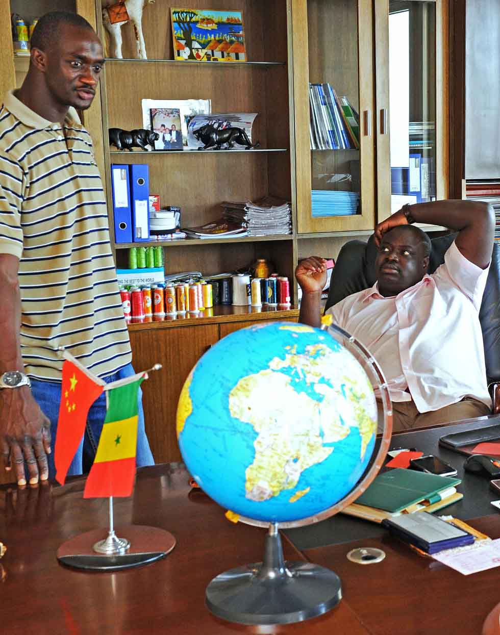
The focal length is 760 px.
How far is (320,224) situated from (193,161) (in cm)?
69

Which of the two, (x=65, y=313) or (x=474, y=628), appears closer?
(x=474, y=628)

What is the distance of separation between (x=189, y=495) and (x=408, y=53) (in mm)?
2895

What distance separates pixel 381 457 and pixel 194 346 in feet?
7.69

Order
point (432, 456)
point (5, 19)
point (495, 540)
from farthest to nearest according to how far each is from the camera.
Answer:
point (5, 19), point (432, 456), point (495, 540)

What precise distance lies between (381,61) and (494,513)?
2772 mm

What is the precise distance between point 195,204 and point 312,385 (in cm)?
289

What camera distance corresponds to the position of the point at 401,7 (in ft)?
11.9

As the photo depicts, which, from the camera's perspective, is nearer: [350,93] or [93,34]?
[93,34]

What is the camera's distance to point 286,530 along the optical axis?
4.22 feet

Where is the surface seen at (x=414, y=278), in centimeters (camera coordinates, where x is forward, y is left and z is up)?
(262, -57, 14)

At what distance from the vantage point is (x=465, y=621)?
3.20ft

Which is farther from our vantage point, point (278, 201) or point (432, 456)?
point (278, 201)

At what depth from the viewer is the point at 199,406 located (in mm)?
973

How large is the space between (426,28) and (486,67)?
349 mm

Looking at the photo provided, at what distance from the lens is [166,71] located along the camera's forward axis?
3.61 meters

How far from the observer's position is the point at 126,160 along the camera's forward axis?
3510 millimetres

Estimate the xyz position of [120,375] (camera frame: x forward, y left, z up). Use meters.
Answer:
(2.06, 0.35, -0.16)

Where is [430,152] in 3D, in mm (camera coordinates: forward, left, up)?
(3779, -895, 820)

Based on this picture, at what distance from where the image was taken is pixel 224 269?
12.6 feet

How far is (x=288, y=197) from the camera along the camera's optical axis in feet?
11.8

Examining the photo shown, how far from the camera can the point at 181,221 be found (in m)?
3.72

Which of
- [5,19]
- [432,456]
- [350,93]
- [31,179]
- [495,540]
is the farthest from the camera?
[350,93]
